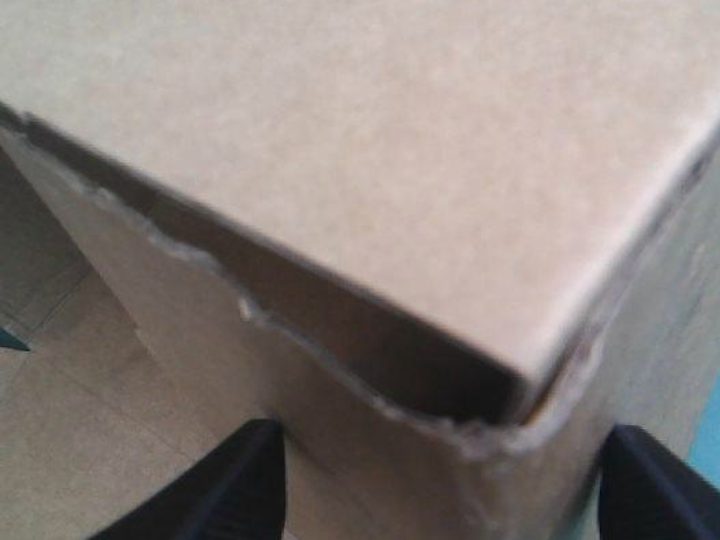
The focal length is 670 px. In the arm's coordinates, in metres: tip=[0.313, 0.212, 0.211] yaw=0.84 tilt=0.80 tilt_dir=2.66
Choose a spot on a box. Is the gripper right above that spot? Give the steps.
Box: at (451, 235)
Going straight down, the gripper lands at: (443, 469)
Offset right in the image ~ 0.012 m
Offset up in the image ~ 0.018 m
Image right, in the arm's axes = (cos(yaw), sin(yaw)) = (cos(0.84), sin(0.84)) = (0.667, 0.745)
Image up, in the arm's axes = (-sin(yaw), cos(yaw)) = (-0.745, 0.667)
Move = offset right * image right + offset up * image up = 0.012 * (0.667, 0.745) + 0.018 * (-0.745, 0.667) = (-0.005, 0.021) m
Goal = tip + move = (0.313, 0.212) + (-0.005, 0.021) = (0.308, 0.233) m
Length of the move = sqrt((-0.005)**2 + 0.021**2) = 0.022 m
Lined up (within 0.02 m)? 0.022 >= 0.02, so no
